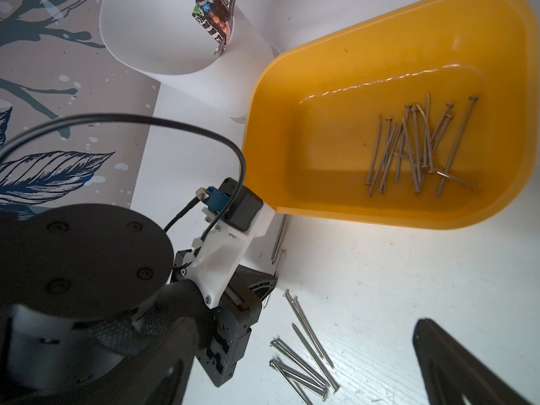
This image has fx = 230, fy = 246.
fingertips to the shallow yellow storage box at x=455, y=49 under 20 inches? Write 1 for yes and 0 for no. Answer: 1
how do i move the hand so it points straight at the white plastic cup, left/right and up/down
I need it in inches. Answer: 7.1 to the left, 5.1 up
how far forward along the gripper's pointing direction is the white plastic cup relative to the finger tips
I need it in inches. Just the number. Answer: 10.2
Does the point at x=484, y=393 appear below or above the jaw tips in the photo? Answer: below
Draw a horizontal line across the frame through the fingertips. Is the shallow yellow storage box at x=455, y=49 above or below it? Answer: above
